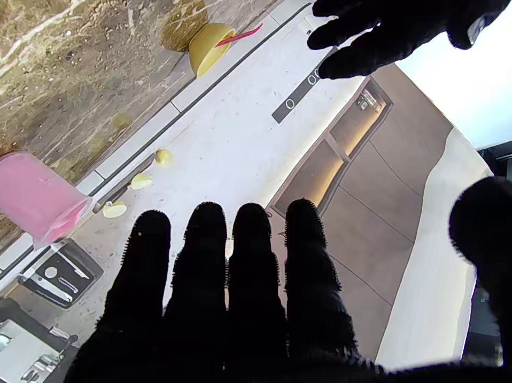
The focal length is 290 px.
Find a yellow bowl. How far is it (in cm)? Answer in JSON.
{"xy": [216, 31], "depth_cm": 44.2}
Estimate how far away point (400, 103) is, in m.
1.061
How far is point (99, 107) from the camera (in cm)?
36.0
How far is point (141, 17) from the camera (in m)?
0.286
